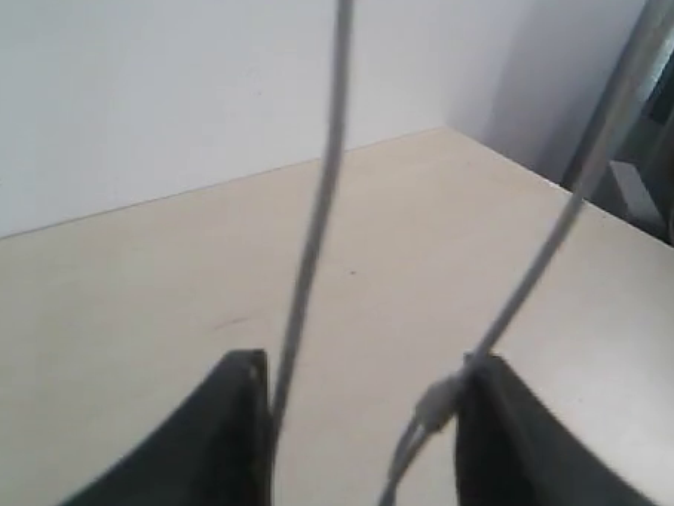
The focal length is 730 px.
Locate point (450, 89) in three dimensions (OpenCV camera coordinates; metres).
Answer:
(0.128, -0.184, 0.809)

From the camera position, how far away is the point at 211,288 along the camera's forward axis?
19.32 inches

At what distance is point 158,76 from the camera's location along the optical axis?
1.656 ft

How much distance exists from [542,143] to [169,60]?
0.731 m

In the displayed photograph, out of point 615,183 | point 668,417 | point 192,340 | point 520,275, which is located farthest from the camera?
point 615,183

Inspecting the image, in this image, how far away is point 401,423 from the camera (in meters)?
0.426

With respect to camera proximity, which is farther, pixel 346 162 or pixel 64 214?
pixel 346 162

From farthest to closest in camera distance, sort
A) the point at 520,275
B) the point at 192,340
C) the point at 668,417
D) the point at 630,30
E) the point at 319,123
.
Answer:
the point at 630,30 → the point at 319,123 → the point at 520,275 → the point at 668,417 → the point at 192,340

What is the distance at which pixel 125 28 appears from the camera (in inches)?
18.28

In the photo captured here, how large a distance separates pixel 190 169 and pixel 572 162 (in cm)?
81.6

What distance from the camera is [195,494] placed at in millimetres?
77

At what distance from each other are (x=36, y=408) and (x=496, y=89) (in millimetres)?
679

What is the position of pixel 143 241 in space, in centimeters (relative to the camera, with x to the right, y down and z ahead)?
(-13.5, -0.9, 51.8)

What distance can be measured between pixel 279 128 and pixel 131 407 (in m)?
0.308

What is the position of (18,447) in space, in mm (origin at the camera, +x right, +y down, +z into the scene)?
(-148, 90, 357)

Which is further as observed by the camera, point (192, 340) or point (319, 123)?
point (319, 123)

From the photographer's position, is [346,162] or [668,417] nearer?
[668,417]

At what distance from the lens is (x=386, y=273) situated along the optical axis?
0.557 metres

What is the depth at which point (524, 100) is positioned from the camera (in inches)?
38.08

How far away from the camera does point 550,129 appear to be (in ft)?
3.580

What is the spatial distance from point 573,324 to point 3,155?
1.364ft

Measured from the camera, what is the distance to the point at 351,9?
0.609 metres

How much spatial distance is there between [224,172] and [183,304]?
0.173 metres
